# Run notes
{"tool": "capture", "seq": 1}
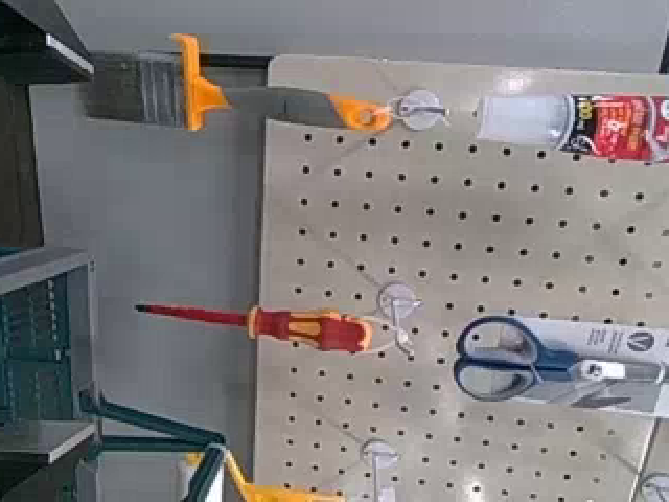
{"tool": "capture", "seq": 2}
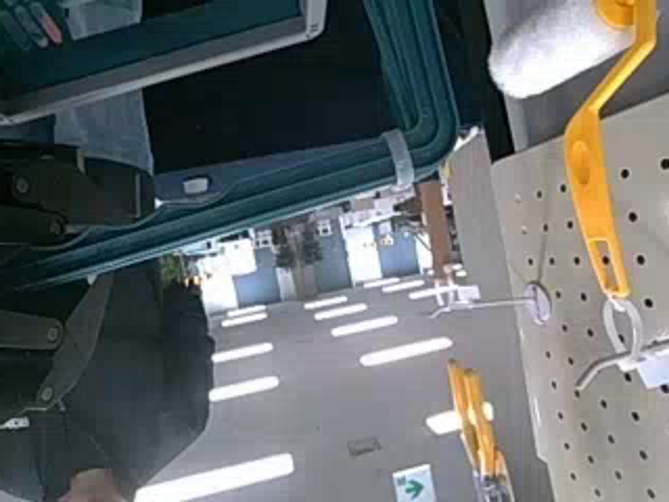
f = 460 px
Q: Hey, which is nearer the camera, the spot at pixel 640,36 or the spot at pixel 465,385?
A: spot at pixel 640,36
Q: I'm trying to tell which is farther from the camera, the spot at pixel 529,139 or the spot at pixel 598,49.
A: spot at pixel 529,139
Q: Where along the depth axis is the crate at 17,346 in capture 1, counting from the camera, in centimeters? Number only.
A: 35.8
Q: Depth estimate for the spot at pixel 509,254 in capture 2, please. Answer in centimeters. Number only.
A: 44.7
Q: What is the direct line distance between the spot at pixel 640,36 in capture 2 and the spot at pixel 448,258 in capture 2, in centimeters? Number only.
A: 22.5
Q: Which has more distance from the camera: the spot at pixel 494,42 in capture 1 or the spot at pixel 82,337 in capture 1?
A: spot at pixel 494,42 in capture 1
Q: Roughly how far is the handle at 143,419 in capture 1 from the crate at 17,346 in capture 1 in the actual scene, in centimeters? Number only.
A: 12.0
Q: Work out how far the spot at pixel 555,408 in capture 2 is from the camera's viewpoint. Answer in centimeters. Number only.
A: 42.2
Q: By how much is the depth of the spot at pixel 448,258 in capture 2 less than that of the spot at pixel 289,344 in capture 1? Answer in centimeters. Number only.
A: 6.2
